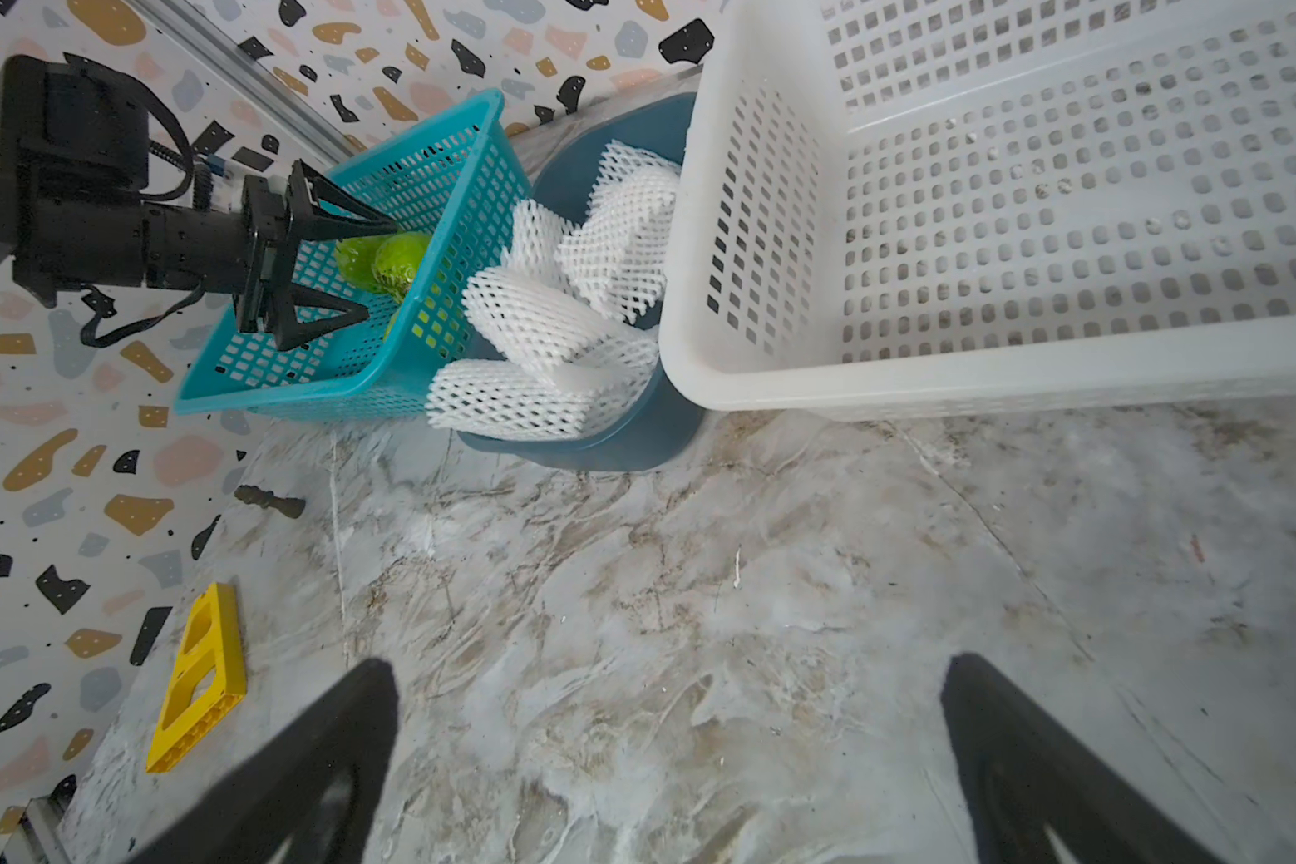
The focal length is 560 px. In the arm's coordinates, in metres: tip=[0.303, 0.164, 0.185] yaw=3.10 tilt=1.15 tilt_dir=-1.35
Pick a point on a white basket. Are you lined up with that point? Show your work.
White basket: at (1085, 116)
Going straight down, the gripper lands at: (898, 747)
Error right in the image ≈ 0.151 m
Error up in the image ≈ 0.250 m
Image right, in the arm's axes = (cos(yaw), sin(yaw)) = (cos(3.10), sin(3.10)) = (-0.999, 0.042)
Image up, in the arm's axes = (-sin(yaw), cos(yaw)) = (-0.042, -0.999)
Move = error right × image right + error up × image up = 0.151 × (-0.999, 0.042) + 0.250 × (-0.042, -0.999) = (-0.161, -0.243) m
New position = tip + move = (0.303, 0.164) + (-0.161, -0.243) = (0.142, -0.079) m
Length of the move = √((-0.161)² + (-0.243)²) = 0.291 m
Lined up (within 0.02 m)? 0.291 ≥ 0.02, so no
